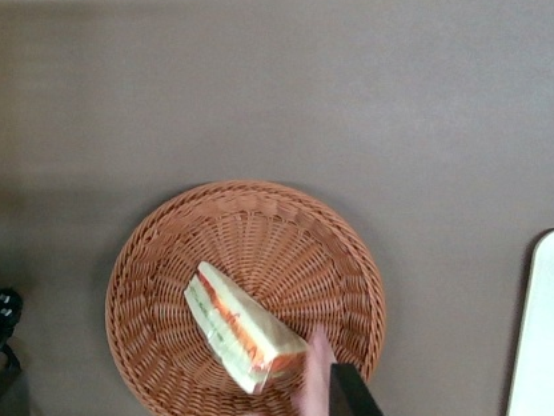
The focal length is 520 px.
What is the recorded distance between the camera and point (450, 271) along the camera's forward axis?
0.586 meters

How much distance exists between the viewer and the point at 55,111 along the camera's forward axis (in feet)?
1.828

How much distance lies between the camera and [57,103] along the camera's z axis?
1.824ft

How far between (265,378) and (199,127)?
0.882ft

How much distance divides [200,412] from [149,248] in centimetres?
19.2

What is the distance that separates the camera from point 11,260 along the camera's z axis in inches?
22.98

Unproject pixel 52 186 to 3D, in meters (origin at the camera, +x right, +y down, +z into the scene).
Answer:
(-0.255, -0.025, 0.570)

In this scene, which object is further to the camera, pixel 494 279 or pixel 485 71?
pixel 494 279

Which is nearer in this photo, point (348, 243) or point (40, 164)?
point (348, 243)

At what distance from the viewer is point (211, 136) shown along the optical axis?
1.844ft

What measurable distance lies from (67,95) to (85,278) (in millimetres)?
208

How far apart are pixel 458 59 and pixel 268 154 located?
22.2 cm

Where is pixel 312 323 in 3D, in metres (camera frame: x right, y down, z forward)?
(0.039, 0.128, 0.581)

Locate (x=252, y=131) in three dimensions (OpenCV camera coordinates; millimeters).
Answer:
(-27, -83, 561)

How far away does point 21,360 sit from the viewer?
0.604m

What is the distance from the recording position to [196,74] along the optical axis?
55.1cm

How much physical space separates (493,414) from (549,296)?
152mm

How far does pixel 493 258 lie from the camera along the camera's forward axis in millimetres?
583

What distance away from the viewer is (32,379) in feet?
1.993

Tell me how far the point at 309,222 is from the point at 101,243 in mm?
238
